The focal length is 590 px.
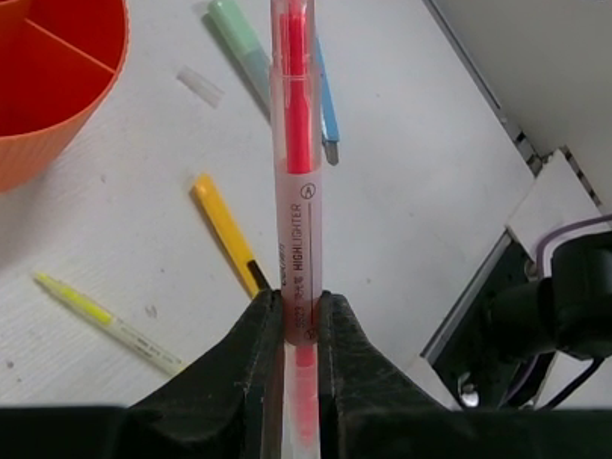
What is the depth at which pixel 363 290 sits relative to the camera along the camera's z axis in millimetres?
454

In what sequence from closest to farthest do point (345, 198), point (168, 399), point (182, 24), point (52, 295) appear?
point (168, 399), point (52, 295), point (182, 24), point (345, 198)

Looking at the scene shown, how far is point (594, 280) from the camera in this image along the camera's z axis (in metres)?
0.420

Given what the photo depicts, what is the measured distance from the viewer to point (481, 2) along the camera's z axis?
69.7 cm

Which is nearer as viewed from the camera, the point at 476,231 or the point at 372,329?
the point at 372,329

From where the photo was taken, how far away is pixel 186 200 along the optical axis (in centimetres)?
38.5

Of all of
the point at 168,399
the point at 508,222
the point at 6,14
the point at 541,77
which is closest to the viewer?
the point at 168,399

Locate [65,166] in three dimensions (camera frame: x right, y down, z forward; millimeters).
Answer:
(-137, -36, 344)

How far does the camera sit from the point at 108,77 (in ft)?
0.891

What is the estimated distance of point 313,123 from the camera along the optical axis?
12.4cm

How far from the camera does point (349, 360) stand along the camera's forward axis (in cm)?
9.6

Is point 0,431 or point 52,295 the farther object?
point 52,295

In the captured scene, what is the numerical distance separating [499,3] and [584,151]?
21.1 centimetres

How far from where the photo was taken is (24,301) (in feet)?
1.007

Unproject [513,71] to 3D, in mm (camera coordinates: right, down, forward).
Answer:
(255, -194, 719)

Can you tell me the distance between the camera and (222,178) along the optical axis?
1.339 feet

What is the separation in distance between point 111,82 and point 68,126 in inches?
1.08

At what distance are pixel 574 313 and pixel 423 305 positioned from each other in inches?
4.68

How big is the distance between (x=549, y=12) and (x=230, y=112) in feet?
1.445

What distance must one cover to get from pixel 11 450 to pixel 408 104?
1.855 ft

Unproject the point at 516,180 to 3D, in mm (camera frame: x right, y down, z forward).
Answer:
(234, -54, 649)

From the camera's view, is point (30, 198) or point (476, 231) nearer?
point (30, 198)

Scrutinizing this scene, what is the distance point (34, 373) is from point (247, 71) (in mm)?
257
